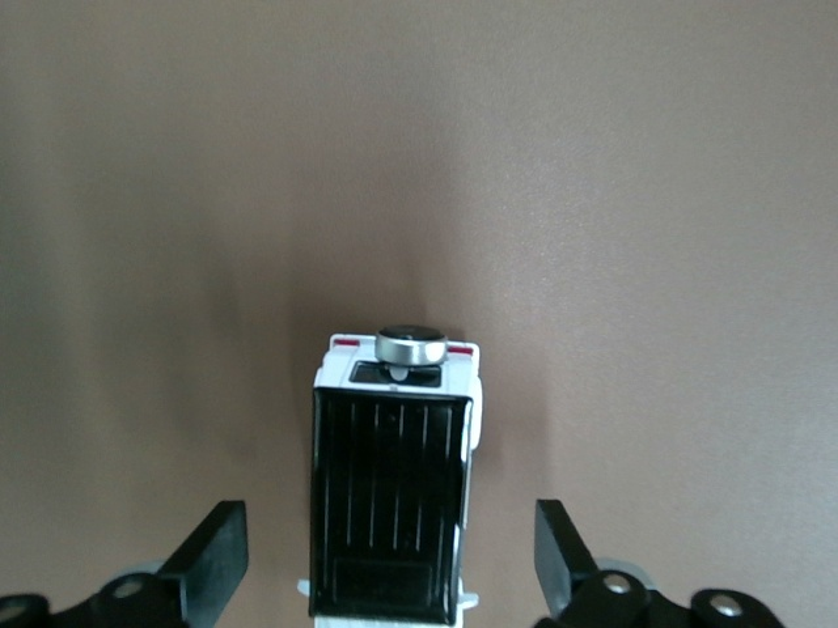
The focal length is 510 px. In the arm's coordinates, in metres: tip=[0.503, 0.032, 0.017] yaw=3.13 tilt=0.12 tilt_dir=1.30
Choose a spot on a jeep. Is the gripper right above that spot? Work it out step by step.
Jeep: at (393, 491)
Going straight down, the gripper lands at: (391, 511)
Offset right in the picture ≈ 0.004 m
Offset up in the picture ≈ 0.023 m
Picture right, in the arm's axes = (cos(yaw), sin(yaw)) = (cos(3.13), sin(3.13)) = (-1.000, 0.012)
Picture up, in the arm's axes = (-sin(yaw), cos(yaw)) = (-0.012, -1.000)
Move = offset right · picture right + offset up · picture up = 0.004 · (-1.000, 0.012) + 0.023 · (-0.012, -1.000) = (-0.004, -0.023) m
Target = tip + move = (0.503, 0.032) + (-0.004, -0.023) = (0.499, 0.009) m
Distance to move = √((-0.004)² + (-0.023)²) = 0.023 m
Lined up (within 0.02 m)? 0.023 ≥ 0.02, so no
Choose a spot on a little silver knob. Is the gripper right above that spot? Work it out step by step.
Little silver knob: at (411, 346)
Going straight down, the gripper lands at: (391, 511)
Offset right in the picture ≈ 0.008 m
Offset up in the picture ≈ 0.058 m
Picture right, in the arm's axes = (cos(yaw), sin(yaw)) = (cos(3.13), sin(3.13)) = (-1.000, 0.012)
Picture up, in the arm's axes = (-sin(yaw), cos(yaw)) = (-0.012, -1.000)
Move = offset right · picture right + offset up · picture up = 0.008 · (-1.000, 0.012) + 0.058 · (-0.012, -1.000) = (-0.009, -0.058) m
Target = tip + move = (0.503, 0.032) + (-0.009, -0.058) = (0.494, -0.026) m
Distance to move = √((-0.009)² + (-0.058)²) = 0.059 m
Lined up (within 0.02 m)? 0.059 ≥ 0.02, so no
